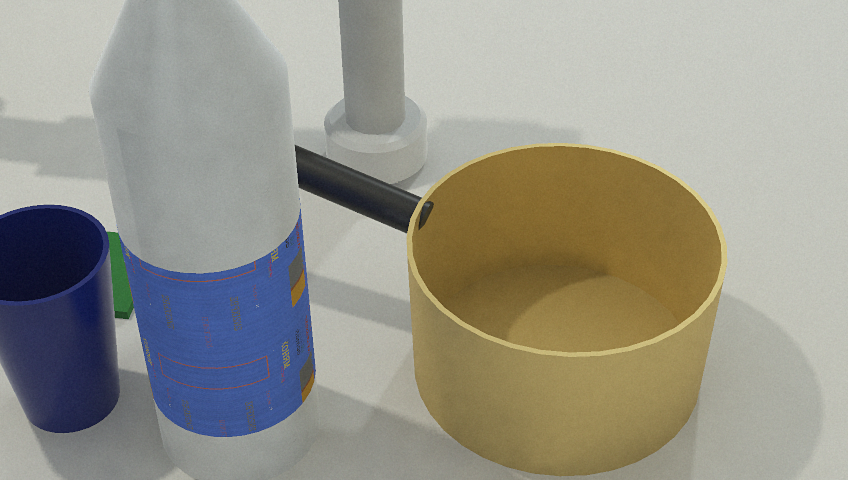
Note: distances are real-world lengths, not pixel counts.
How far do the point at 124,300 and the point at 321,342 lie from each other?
12.4 cm

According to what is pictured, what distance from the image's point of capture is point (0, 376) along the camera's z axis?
2.633 feet

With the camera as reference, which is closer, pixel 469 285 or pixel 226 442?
pixel 226 442

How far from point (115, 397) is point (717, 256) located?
341mm

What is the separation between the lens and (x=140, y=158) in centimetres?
59.8

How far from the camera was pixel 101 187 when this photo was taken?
3.049ft

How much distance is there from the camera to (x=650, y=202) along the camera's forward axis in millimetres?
803

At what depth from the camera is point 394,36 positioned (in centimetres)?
86.9

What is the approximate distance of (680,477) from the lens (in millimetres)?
742

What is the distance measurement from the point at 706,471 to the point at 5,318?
0.37m

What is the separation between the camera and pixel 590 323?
0.82 m

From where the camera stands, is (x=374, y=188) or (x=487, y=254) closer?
(x=374, y=188)

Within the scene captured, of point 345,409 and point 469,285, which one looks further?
point 469,285

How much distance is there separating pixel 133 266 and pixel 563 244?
295 millimetres

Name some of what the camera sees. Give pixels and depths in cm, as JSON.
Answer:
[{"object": "cup", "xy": [64, 327], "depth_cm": 70.9}]

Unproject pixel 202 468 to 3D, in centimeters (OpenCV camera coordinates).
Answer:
(-11.7, 12.1, 73.6)

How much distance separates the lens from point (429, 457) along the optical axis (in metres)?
0.75

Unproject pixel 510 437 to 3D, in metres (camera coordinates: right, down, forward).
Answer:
(0.045, 0.104, 0.731)
